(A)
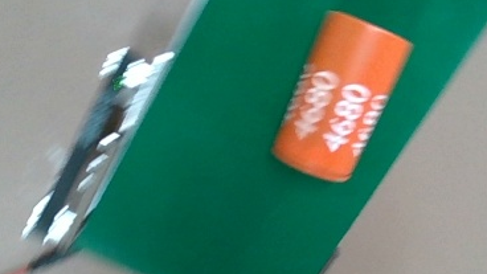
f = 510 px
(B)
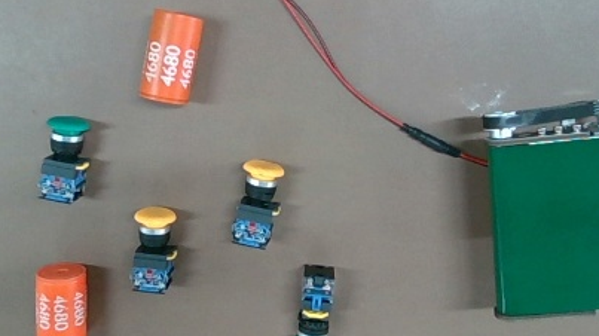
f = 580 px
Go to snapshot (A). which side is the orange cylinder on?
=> right
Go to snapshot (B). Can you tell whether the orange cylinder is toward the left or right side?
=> left
